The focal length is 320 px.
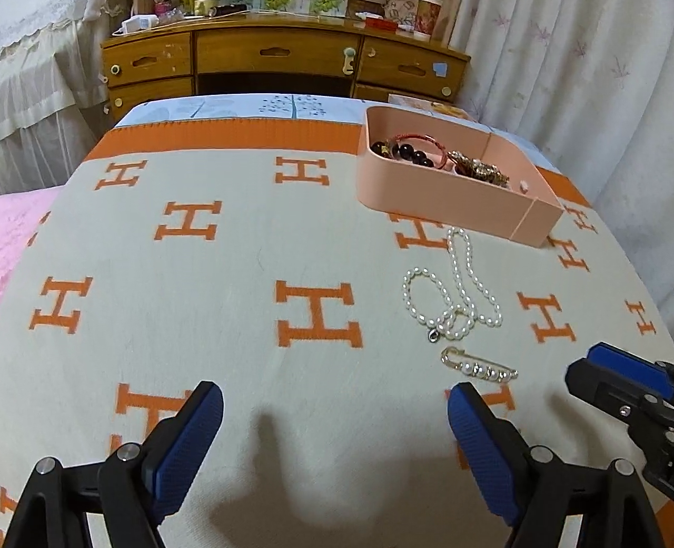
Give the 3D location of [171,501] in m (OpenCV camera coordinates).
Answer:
(-0.042, 0.057, 0.059)

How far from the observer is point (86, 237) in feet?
0.634

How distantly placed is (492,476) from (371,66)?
1032 mm

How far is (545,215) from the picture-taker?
23.3cm

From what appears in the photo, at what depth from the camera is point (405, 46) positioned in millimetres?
785

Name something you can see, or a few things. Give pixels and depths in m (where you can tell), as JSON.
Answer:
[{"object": "wooden desk", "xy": [280, 53], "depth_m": 0.791}, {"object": "curtain", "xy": [622, 100]}, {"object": "white pearl necklace", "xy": [462, 293]}, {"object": "pink box", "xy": [459, 202], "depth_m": 0.237}]

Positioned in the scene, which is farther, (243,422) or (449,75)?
(449,75)

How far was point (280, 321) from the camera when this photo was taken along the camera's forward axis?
0.570 feet

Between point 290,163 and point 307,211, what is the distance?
71 mm

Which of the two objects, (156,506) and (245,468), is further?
(245,468)

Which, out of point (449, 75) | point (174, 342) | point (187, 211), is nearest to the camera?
point (174, 342)

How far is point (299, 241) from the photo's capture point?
0.709 feet

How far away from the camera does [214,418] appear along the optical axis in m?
0.100

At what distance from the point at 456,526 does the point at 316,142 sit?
336mm

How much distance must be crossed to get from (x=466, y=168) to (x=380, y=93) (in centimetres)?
78.1

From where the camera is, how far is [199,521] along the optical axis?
10.0 cm

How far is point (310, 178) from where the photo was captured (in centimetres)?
26.7

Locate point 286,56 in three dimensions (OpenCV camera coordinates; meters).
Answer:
(-0.146, -0.653, 0.800)
